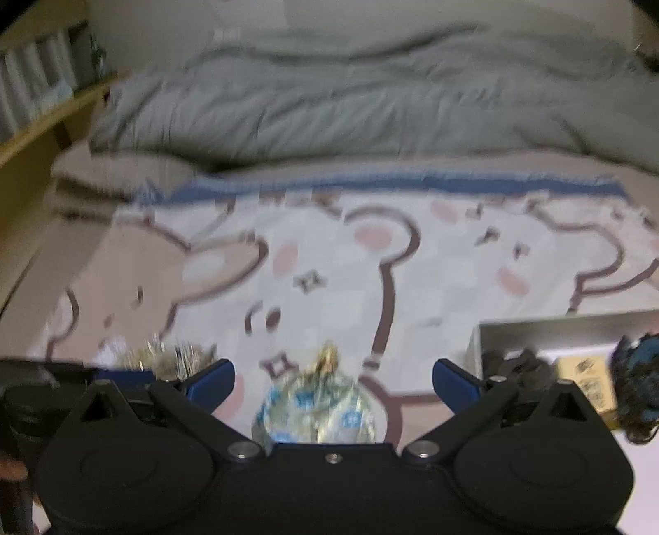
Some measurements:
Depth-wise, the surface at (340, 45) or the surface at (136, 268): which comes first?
That's the surface at (136, 268).
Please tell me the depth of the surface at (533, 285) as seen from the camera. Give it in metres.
Maybe 0.285 metres.
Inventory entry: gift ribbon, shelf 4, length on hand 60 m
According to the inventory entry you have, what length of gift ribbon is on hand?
There are 60 m of gift ribbon on hand.
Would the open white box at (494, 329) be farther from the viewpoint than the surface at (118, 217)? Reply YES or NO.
NO.
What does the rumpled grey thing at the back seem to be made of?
Soft fabric
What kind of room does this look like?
A bedroom
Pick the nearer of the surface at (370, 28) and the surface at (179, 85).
The surface at (179, 85) is the nearer one.
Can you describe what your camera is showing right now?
A black gripper with blue pads is in front of a shiny tied bundle, with an open box of small items on the right and a bed with a cartoon-print blanket and grey bedding behind.
